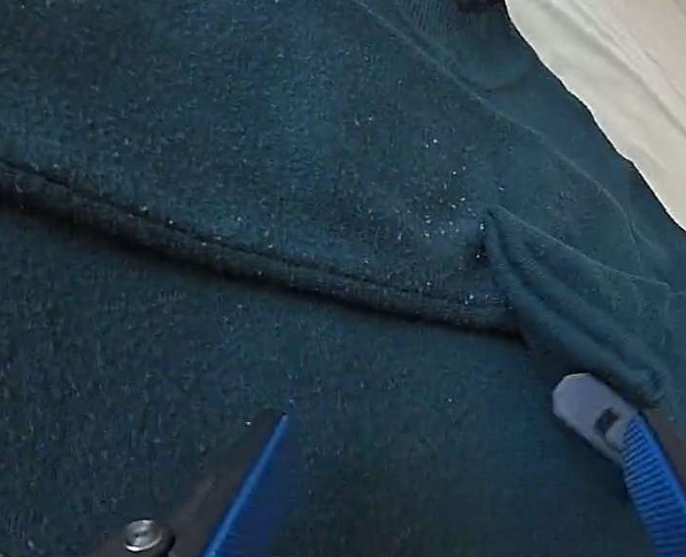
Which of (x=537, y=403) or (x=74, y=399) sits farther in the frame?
(x=537, y=403)

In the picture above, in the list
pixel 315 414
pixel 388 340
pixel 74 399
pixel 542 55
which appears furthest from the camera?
pixel 542 55

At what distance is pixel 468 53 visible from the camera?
0.284 metres

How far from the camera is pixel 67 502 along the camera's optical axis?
10.2 cm

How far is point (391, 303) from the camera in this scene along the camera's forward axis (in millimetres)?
181

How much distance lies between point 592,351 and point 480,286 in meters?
0.055

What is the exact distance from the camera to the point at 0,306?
0.105m

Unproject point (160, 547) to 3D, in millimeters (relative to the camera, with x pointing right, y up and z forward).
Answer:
(-27, -37, 75)

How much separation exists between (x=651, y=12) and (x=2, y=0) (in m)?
1.039

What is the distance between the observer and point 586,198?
1.014ft

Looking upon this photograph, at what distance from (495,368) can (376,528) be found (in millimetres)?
84

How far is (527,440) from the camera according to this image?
20.6 cm

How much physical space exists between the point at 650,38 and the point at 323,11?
2.455 feet

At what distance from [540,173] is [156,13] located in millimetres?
207

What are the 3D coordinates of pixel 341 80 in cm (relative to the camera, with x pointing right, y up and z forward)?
(-0.2, 7.0, 20.2)

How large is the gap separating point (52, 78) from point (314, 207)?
84 mm

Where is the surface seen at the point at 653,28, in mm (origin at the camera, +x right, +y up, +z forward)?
(483, 406, 790)

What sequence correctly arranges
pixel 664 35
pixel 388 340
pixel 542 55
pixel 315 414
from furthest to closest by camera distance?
pixel 664 35
pixel 542 55
pixel 388 340
pixel 315 414

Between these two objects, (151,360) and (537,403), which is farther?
(537,403)

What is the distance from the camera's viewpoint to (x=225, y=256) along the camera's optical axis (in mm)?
147

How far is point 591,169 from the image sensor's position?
0.347 meters

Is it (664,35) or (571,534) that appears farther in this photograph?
(664,35)

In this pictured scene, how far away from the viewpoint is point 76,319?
0.381ft
